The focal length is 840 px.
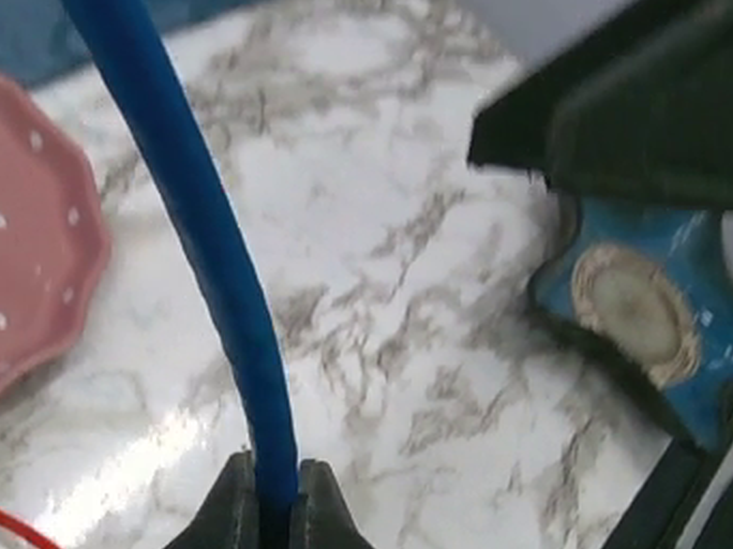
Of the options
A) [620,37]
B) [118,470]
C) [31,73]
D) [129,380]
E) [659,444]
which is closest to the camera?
[620,37]

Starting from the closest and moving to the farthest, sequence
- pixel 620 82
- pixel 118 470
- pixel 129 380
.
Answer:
pixel 620 82
pixel 118 470
pixel 129 380

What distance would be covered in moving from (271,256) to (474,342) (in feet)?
0.425

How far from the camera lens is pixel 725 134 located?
119 mm

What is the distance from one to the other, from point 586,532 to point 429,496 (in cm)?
9.9

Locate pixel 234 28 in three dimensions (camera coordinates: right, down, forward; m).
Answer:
(-0.083, -0.151, 0.539)

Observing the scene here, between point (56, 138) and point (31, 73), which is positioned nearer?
point (56, 138)

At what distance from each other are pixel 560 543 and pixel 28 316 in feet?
0.959

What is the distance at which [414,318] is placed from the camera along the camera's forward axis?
479mm

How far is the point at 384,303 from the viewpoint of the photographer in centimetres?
47.4

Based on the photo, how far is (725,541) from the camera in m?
0.486

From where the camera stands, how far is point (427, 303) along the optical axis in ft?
1.606

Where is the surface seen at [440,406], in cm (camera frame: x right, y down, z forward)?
(4.0, 7.2, 45.3)

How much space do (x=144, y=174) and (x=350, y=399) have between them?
0.160 m

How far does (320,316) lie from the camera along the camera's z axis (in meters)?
0.448

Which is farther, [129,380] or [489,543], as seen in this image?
[489,543]

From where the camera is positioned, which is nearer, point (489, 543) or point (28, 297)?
point (28, 297)

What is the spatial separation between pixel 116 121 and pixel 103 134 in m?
0.012

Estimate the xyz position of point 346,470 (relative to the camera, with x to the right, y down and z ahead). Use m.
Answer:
(-0.010, 0.096, 0.403)

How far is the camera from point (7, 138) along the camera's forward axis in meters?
0.405

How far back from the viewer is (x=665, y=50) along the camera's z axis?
0.119 meters

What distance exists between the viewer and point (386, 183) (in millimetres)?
528

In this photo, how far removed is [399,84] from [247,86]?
0.387 ft
